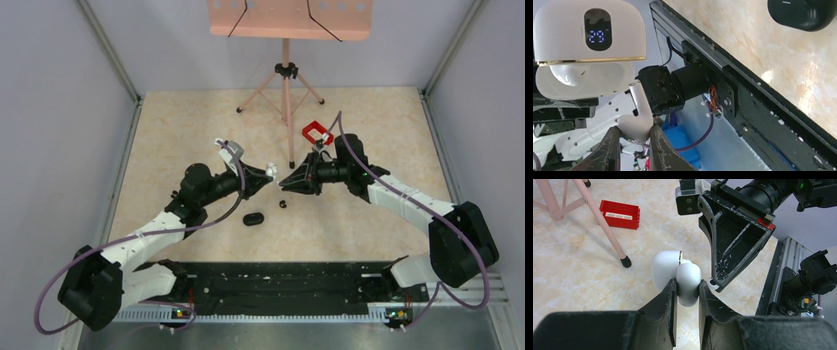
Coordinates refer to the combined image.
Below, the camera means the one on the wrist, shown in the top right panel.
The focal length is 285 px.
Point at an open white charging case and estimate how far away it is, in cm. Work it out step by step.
Pixel: (590, 37)
Endpoints: (534, 50), (645, 43)
Span in pixels = sqrt((645 - 534)^2 + (50 - 43)^2) = 111 px
Actual span: about 5.1 cm
Distance = focal length * actual span / span in pixels = 285 * 5.1 / 111 = 13.1 cm
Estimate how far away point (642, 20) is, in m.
0.139
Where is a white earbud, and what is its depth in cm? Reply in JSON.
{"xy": [635, 126], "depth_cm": 13.7}
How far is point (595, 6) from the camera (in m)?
0.128
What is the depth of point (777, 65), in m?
0.336
